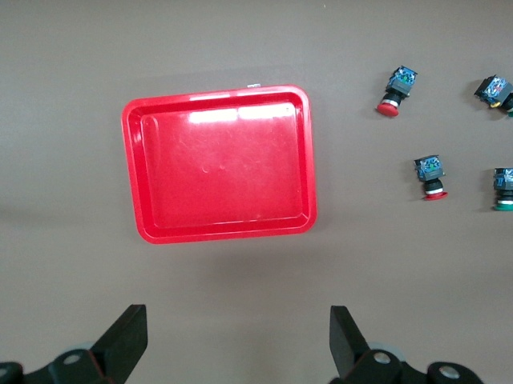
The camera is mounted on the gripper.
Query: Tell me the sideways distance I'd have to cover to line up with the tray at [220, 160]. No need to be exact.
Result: 62 mm left.
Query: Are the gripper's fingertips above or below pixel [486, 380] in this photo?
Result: Above.
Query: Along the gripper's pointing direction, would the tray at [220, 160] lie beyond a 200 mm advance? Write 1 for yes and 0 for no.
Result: 1
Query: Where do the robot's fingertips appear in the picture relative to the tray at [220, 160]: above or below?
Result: Below.
